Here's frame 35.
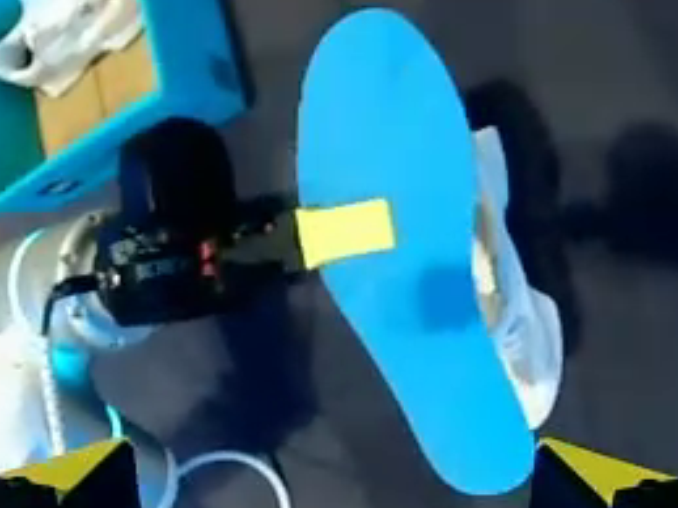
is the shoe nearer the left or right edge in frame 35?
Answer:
Right.
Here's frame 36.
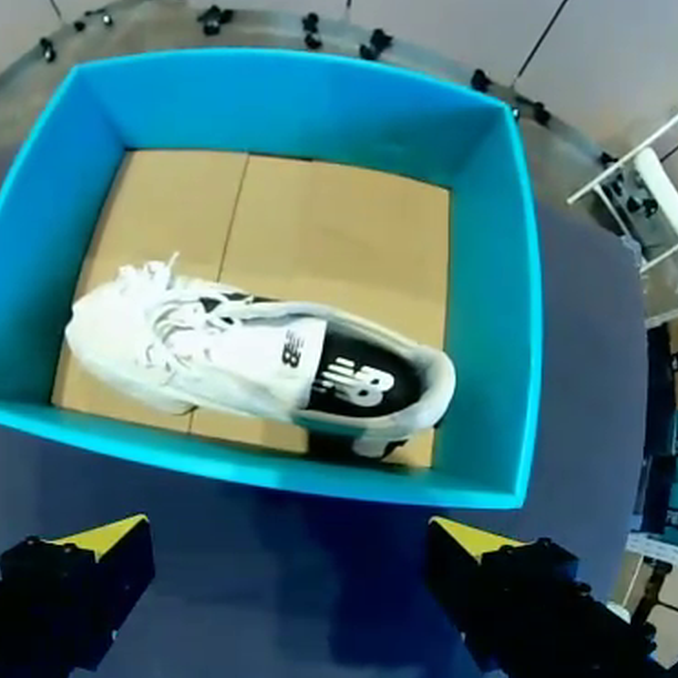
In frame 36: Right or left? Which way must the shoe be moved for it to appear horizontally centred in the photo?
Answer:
Right.
